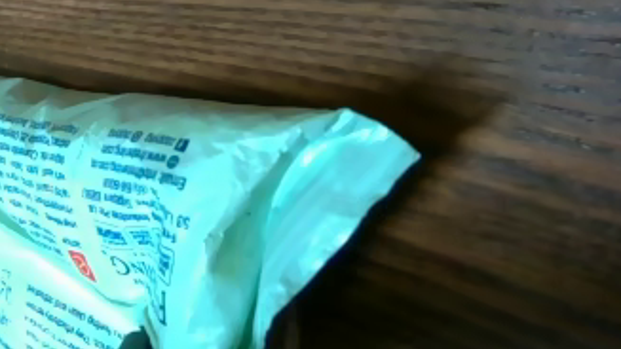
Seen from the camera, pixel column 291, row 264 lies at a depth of 3.4 inches.
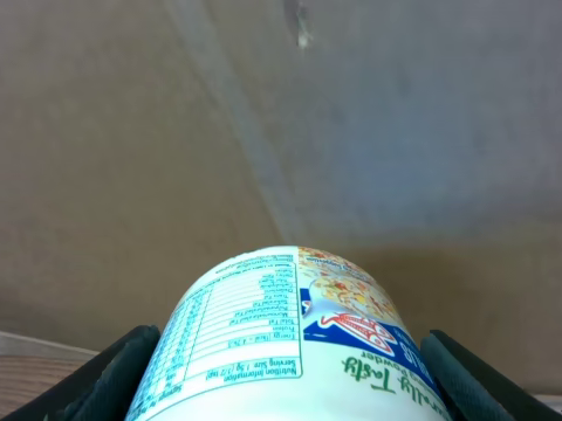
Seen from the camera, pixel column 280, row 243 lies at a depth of 7.9 inches.
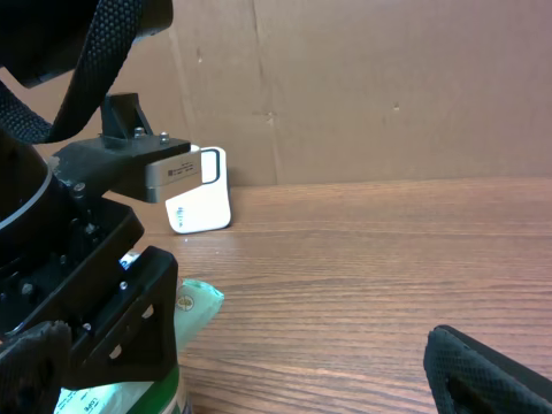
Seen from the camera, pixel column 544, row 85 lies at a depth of 20.1 inches.
